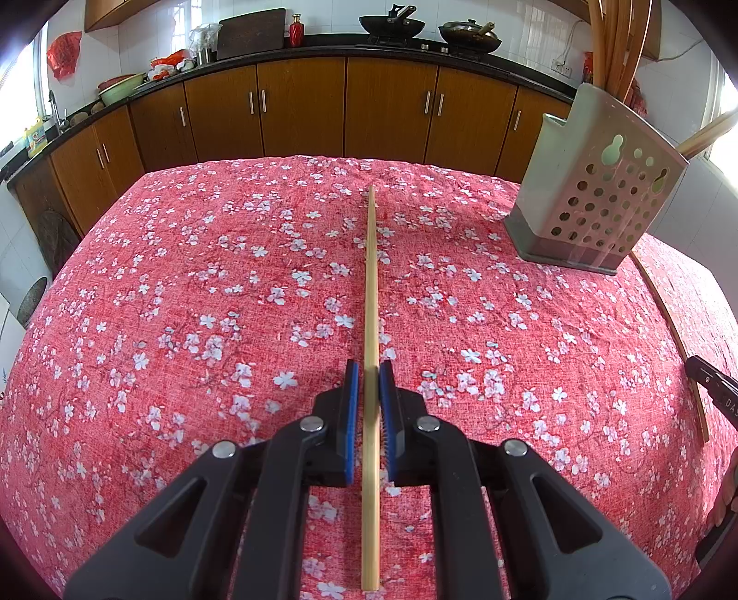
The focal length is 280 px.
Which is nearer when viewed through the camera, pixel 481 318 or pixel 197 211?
pixel 481 318

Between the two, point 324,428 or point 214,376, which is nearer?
point 324,428

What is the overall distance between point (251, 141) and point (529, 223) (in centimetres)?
132.8

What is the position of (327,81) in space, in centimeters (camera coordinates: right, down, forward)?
(-16.8, -91.7, 91.0)

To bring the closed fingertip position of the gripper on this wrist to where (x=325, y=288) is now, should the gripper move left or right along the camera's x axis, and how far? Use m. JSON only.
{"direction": "left", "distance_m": 0.025}

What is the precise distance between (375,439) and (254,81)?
1.349 m

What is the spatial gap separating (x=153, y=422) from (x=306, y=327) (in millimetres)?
99

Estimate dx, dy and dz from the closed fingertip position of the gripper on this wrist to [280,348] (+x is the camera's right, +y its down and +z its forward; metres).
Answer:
(-0.044, -0.011, 0.007)

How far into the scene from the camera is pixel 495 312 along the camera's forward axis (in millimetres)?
162

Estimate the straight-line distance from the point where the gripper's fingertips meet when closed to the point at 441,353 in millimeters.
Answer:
40

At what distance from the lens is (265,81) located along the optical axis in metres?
0.876

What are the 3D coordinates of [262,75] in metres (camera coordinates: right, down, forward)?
(-0.446, -0.956, 0.853)

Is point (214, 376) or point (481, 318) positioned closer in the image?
point (214, 376)

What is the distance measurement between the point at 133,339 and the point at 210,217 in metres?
0.121

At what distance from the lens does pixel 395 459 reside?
0.069 meters

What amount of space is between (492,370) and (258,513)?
12.8 centimetres

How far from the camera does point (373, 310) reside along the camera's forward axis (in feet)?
0.489

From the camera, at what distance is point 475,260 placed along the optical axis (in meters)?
0.190

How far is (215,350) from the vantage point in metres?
0.132

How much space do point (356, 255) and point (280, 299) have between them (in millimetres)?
58

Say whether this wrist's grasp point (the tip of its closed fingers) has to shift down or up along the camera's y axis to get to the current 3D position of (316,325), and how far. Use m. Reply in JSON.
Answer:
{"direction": "up", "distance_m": 0.022}

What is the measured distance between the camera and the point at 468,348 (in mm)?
145

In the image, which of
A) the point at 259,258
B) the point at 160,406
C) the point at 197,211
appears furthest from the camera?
the point at 197,211

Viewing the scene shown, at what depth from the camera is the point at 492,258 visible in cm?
19.4

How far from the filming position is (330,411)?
0.086 meters

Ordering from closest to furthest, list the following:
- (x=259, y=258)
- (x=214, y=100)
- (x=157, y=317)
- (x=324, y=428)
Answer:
(x=324, y=428) → (x=157, y=317) → (x=259, y=258) → (x=214, y=100)

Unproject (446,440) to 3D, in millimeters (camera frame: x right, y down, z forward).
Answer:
(22, 38, 70)
